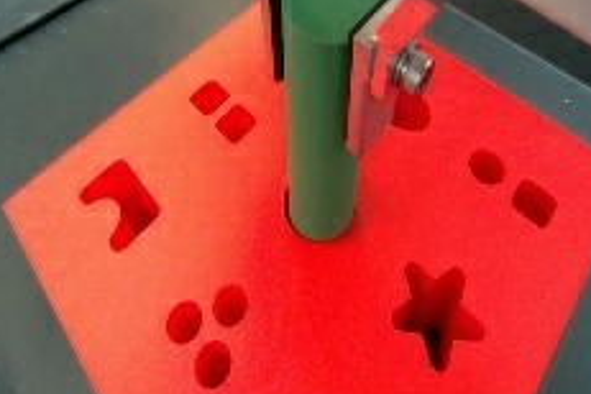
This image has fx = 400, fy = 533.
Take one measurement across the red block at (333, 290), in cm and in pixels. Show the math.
Actual size ≈ 24.4 cm
Edges: (51, 166), (541, 381)
Apparent size = √((541 − 51)² + (381 − 166)²) = 535 px
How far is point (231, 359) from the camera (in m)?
0.164
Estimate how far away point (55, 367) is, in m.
0.212
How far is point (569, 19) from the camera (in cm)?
6.6
